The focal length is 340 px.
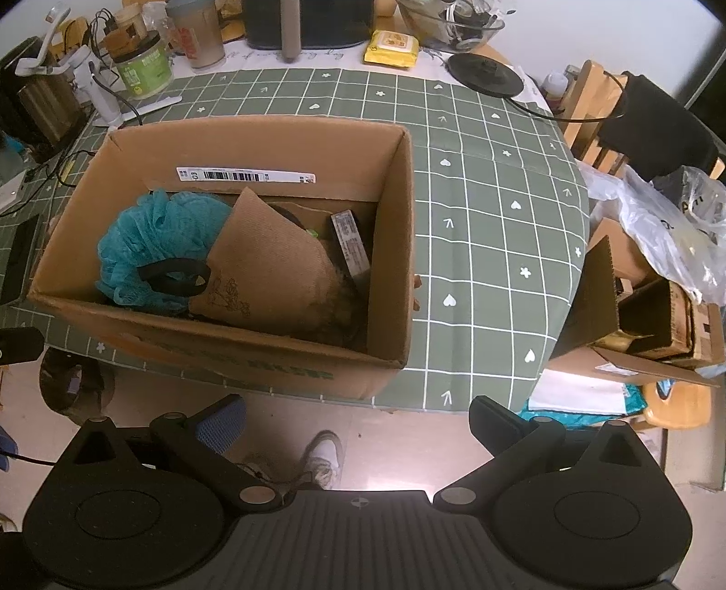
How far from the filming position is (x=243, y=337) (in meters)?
0.170

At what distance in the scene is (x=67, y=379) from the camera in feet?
2.580

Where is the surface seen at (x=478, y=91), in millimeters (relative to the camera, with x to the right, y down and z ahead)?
(204, -365, 508)

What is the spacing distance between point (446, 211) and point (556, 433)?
34.8 centimetres

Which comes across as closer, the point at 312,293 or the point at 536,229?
the point at 312,293

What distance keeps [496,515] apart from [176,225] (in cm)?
24.3

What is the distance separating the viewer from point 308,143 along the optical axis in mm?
236

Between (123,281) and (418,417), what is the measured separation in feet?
3.194

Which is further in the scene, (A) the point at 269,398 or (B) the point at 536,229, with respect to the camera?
(A) the point at 269,398

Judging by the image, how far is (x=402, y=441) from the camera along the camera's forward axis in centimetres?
98.3

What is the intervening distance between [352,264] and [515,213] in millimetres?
251

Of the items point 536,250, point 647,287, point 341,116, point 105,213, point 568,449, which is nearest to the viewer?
point 568,449

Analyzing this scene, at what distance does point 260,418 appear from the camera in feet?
3.225

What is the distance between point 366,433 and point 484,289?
30.18 inches

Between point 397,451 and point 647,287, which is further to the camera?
point 397,451

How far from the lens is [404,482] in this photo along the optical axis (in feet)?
3.064

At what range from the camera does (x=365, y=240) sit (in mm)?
301

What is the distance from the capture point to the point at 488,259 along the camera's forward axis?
37.5 cm

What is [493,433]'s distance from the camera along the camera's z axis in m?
0.105

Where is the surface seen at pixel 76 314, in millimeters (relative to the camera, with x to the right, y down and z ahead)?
(-192, 9, 170)

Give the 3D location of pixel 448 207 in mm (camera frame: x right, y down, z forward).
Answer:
(103, -107, 398)

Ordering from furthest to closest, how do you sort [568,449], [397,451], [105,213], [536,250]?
[397,451] → [536,250] → [105,213] → [568,449]

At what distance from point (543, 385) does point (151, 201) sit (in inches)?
28.06
